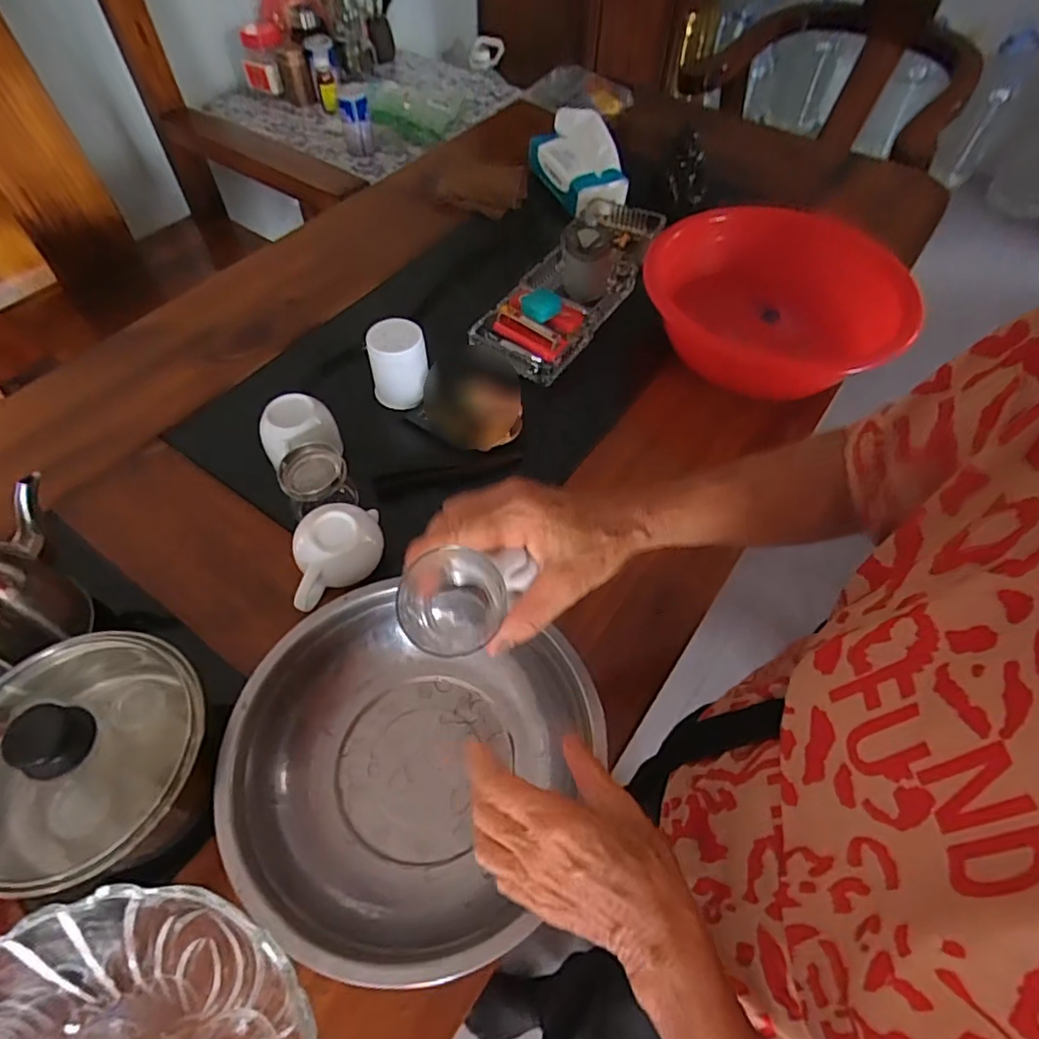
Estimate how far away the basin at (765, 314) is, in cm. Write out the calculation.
Endpoints: (647, 295), (922, 295)
True size ≈ 33.5 cm
Apparent size = 922 - 647 = 275 px
Focal length ≈ 600 px
Depth = focal length × true size / apparent size = 600 × 33.5 / 275 = 73.1 cm
